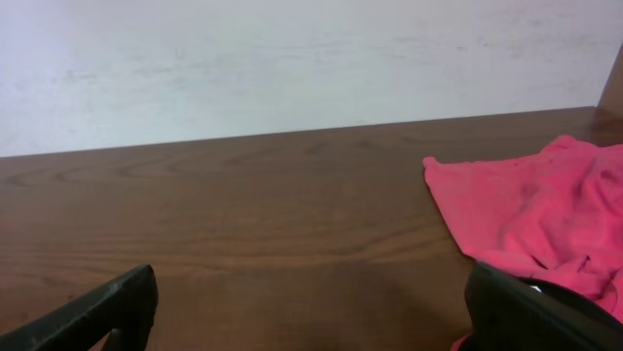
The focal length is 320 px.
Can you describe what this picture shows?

A brown wood-grain surface with a crumpled bright pink cloth at the right, a pale area behind it, and dark gripper fingers at the lower edges.

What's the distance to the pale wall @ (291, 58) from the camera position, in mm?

549 mm

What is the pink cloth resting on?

The pink cloth is on the brown wood-grain surface.

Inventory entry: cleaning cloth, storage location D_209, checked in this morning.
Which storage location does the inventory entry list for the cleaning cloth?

Location D_209

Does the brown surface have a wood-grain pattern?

Yes, the brown surface shows a wood-grain pattern.

